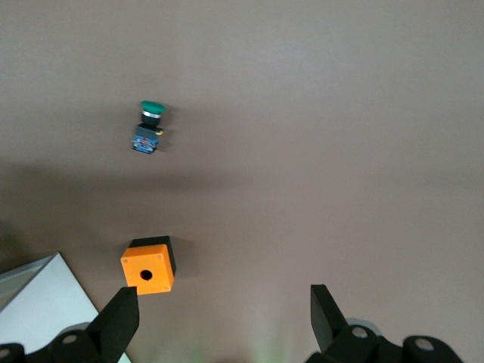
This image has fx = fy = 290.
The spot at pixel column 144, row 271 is 5.2 cm above the tabletop.
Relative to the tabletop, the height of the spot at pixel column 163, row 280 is 6.1 cm.
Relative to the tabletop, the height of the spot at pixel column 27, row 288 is 10.7 cm.
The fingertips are 35.5 cm off the tabletop.
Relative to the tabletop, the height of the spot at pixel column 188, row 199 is 0.0 cm.
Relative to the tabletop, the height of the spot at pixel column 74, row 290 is 2.6 cm.
